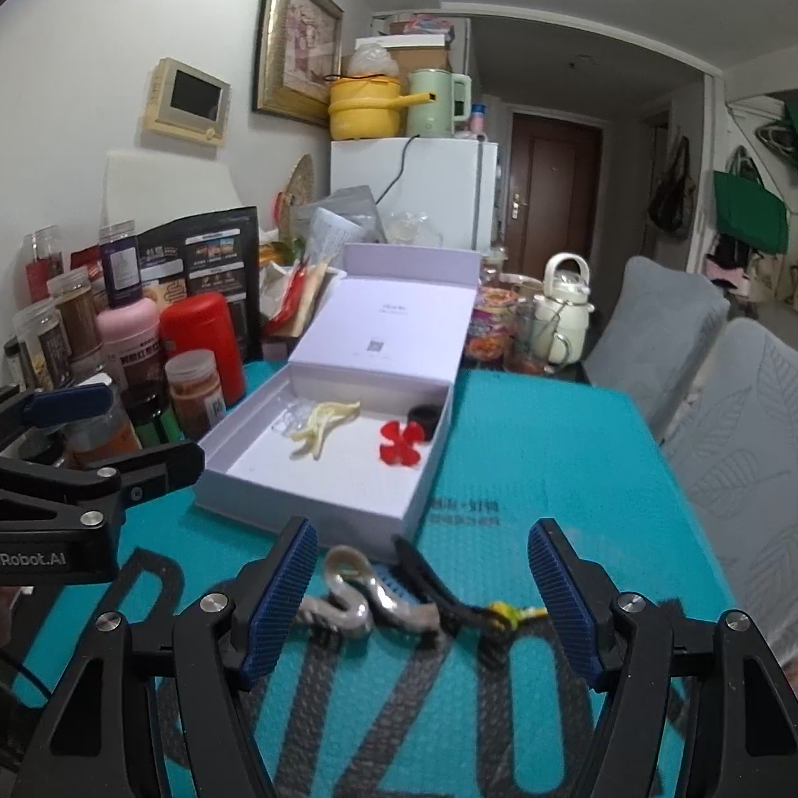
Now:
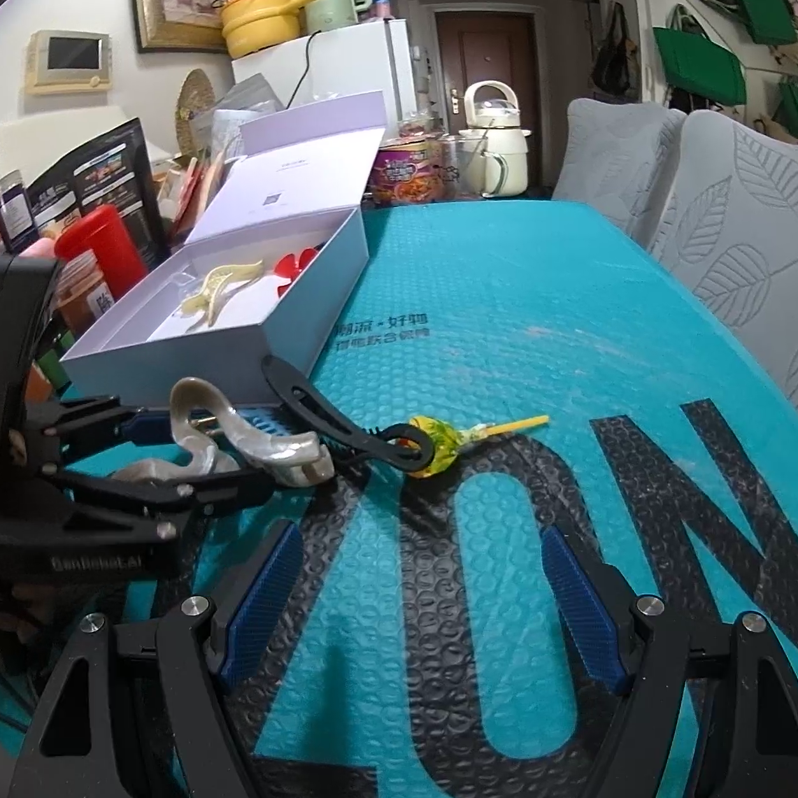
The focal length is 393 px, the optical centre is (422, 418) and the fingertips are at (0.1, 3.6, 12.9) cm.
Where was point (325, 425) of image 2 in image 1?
[436, 594]
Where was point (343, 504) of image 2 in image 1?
[441, 645]
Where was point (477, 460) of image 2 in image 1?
[525, 628]
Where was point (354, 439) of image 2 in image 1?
[457, 609]
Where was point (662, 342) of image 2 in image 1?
[656, 550]
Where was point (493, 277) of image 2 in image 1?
[547, 472]
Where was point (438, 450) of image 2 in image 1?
[510, 626]
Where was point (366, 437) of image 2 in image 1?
[466, 610]
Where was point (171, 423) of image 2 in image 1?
[326, 575]
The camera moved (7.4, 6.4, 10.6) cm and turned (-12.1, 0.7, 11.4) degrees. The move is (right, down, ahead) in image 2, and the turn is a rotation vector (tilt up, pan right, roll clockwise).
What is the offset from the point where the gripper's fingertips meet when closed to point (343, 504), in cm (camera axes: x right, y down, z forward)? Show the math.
Match in image 1: (441, 645)
Lens distortion: too large to triangulate
Estimated depth ≈ 17.4 cm
Right of the camera = (x - centre x) × depth / focal length = (343 - 422) × 17.4 / 393 = -3.5 cm
Down from the camera = (y - centre y) × depth / focal length = (504 - 418) × 17.4 / 393 = 3.8 cm
Offset = (right, down, depth) - fingertips = (-3.5, 3.8, 17.4) - (0.1, 3.6, 12.9) = (-3.6, 0.2, 4.5) cm
If I closed now, would that point be between the fingertips? no
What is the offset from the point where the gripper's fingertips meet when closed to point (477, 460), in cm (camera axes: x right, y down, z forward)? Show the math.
Match in image 1: (525, 628)
Lens distortion: too large to triangulate
Estimated depth ≈ 18.5 cm
Right of the camera = (x - centre x) × depth / focal length = (477 - 422) × 18.5 / 393 = 2.6 cm
Down from the camera = (y - centre y) × depth / focal length = (460 - 418) × 18.5 / 393 = 2.0 cm
Offset = (right, down, depth) - fingertips = (2.6, 2.0, 18.5) - (0.1, 3.6, 12.9) = (2.5, -1.6, 5.6) cm
If I closed now, would that point be between the fingertips? no
